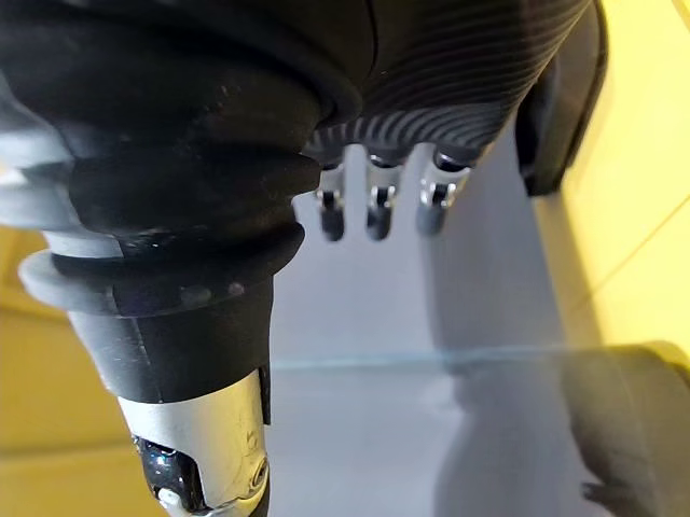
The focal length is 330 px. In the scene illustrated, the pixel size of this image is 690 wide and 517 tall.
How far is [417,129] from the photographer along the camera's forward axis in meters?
0.088

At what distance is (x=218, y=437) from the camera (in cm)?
8.0

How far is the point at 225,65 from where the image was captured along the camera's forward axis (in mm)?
43

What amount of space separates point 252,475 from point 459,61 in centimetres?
11.4

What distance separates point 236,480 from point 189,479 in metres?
0.013

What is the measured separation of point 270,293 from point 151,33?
0.176ft

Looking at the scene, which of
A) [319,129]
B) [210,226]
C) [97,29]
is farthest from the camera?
[319,129]

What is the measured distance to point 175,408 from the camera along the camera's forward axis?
0.242 feet

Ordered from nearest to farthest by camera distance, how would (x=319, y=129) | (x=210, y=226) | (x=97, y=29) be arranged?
1. (x=97, y=29)
2. (x=210, y=226)
3. (x=319, y=129)

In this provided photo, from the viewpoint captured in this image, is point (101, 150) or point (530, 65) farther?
point (530, 65)

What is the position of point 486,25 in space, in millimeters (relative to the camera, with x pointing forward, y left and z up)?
(63, -29, 47)

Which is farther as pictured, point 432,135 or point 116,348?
point 432,135

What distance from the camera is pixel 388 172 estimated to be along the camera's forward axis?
6.19 inches

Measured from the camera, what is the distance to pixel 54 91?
0.126 ft

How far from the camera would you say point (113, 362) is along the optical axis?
0.067 meters

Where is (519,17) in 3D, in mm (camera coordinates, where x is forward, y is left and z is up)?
(65, -36, 50)

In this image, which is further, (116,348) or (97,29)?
(116,348)

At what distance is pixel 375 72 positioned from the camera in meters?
0.065

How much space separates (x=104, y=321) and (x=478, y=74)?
0.303 feet

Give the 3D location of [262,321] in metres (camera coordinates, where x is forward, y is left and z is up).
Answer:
(0.075, 0.018, -0.012)

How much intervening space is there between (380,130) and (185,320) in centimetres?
6.7

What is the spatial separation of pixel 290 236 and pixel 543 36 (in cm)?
6.6

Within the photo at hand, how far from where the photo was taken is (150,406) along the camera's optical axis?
74mm
